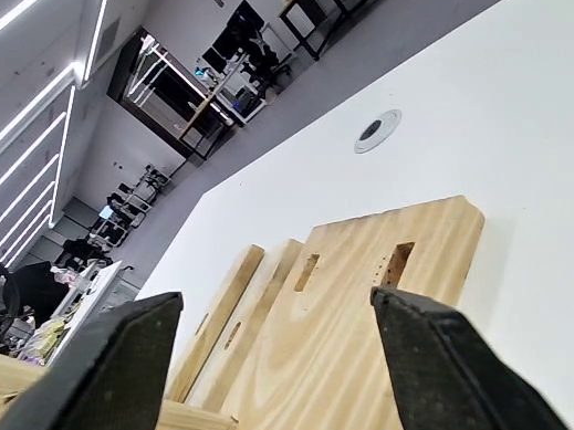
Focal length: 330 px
Taking depth into account, the spot at <529, 260> and the spot at <452, 266> are 3 cm apart.
The camera's distance to the spot at <466, 190> is greater than its distance to the spot at <504, 274> by 6 cm.
Relative to the camera, the spot at <529, 260> sits at a depth of 17 cm.
In the depth comparison of the spot at <144, 315> and the spot at <400, 218>, the closer one is the spot at <144, 315>.
Of the spot at <330, 269> and the spot at <452, 266>, nearest the camera position is the spot at <452, 266>.
The distance from the spot at <330, 269> to the spot at <504, 274> is 11 cm.
The 3D distance between the spot at <144, 315> and the spot at <400, 218> comes to 18 cm.
